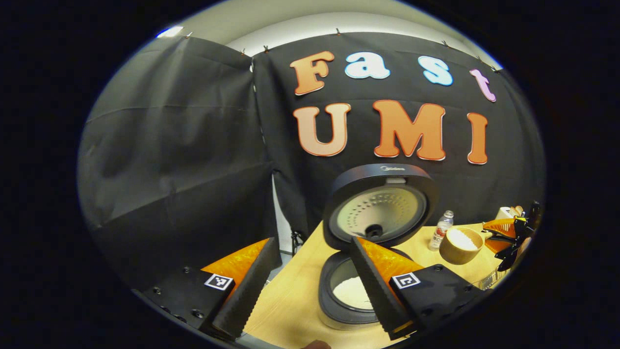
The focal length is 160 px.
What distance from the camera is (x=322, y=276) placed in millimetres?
268

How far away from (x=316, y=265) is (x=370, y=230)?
0.32m

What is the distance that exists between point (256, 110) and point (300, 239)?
1140mm

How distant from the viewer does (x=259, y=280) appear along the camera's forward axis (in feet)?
0.28

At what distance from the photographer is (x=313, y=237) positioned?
67.1cm

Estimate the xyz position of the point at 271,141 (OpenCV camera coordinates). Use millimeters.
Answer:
(-243, -240, 962)

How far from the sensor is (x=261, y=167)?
0.90 metres

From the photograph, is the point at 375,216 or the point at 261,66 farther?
the point at 261,66

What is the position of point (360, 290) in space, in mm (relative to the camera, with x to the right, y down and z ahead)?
(131, 338, 283)

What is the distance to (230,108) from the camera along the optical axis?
688 millimetres

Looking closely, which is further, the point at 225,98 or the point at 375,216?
the point at 225,98

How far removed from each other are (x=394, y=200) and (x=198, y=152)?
0.69 metres

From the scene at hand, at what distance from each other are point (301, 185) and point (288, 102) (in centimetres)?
60.3

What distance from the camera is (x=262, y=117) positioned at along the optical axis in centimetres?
93.4

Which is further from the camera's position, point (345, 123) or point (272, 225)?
point (272, 225)

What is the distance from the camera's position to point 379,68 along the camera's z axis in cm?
55.3

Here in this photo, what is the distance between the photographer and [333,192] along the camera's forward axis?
236 millimetres
